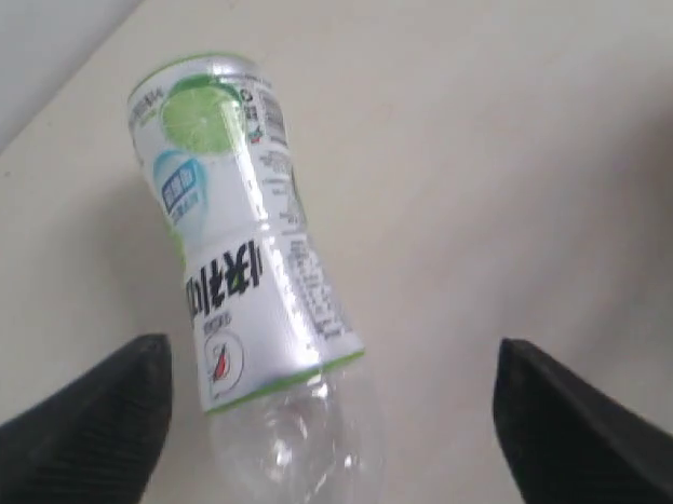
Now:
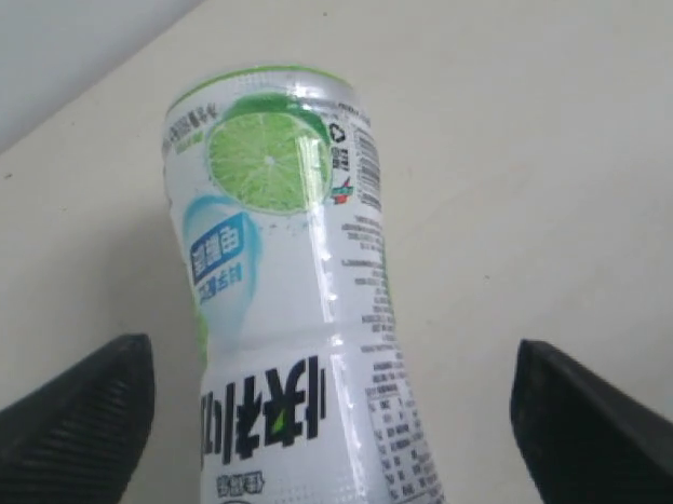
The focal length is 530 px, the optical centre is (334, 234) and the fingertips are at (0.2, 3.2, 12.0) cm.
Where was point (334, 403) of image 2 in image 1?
[267, 264]
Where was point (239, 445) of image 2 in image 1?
[213, 301]
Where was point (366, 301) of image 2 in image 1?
[282, 204]
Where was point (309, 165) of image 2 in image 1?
[230, 120]
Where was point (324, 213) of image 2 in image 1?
[245, 150]
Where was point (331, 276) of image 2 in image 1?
[255, 191]
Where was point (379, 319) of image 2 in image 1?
[292, 216]
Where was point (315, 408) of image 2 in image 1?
[256, 269]
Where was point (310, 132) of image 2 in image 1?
[227, 97]
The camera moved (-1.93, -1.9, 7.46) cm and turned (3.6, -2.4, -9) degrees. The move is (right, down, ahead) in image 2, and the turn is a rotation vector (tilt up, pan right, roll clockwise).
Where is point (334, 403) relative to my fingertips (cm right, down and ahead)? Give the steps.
Match in image 1: (267, 264)
Lens distortion: small
Corrected for the turn = (267, 264) rotated by (-3.6, 2.4, 9) degrees = (283, 288)
Parallax in y = 288 - 403 = -115 px
Pixels from centre = 288 - 234 = 54 px
Depth = (focal length * move down - pixels from centre * move ahead) / parallax = (530 * (-1.9) - 54 * 7.46) / (-115) = (-1007 - 402.84) / (-115) = -1409.84 / (-115) = 12.3 cm
Right of the camera = (x - centre x) * depth / focal length = (334 - 334) * 12.3 / 530 = 0.0 cm
Down from the camera = (y - centre y) * depth / focal length = (403 - 234) * 12.3 / 530 = 3.9 cm
From the fingertips = (right, down, depth) - fingertips = (0.0, 3.9, 12.3) - (0.2, 3.2, 12.0) = (-0.2, 0.7, 0.3) cm
Between the fingers? yes
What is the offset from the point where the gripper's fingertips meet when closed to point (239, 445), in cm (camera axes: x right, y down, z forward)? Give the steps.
Match in image 1: (213, 301)
Lens distortion: small
Corrected for the turn = (213, 301) rotated by (-3.6, 2.4, 9) degrees = (224, 316)
Parallax in y = 316 - 445 = -129 px
Pixels from centre = 316 - 234 = 82 px
Depth = (focal length * move down - pixels from centre * move ahead) / parallax = (530 * (-1.9) - 82 * 7.46) / (-129) = (-1007 - 611.72) / (-129) = -1618.72 / (-129) = 12.5 cm
Right of the camera = (x - centre x) * depth / focal length = (239 - 334) * 12.5 / 530 = -2.2 cm
Down from the camera = (y - centre y) * depth / focal length = (445 - 234) * 12.5 / 530 = 5.0 cm
From the fingertips = (right, down, depth) - fingertips = (-2.2, 5.0, 12.5) - (0.2, 3.2, 12.0) = (-2.4, 1.8, 0.5) cm
Between the fingers? no
